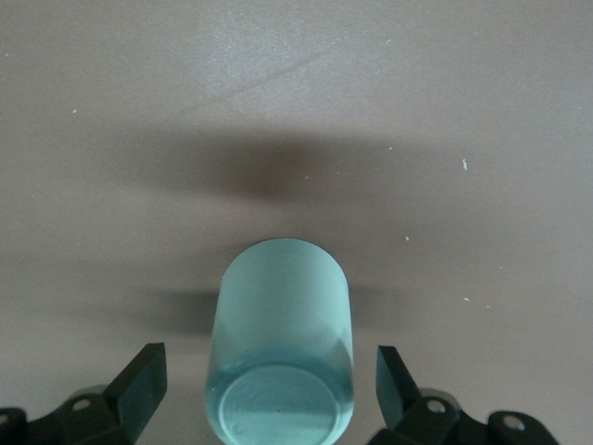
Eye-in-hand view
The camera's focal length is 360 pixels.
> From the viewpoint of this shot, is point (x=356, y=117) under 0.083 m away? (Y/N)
N
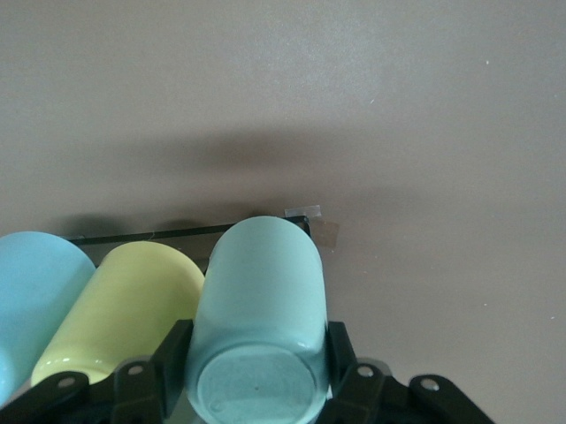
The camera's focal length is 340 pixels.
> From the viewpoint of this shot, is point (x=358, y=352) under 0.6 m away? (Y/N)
Y
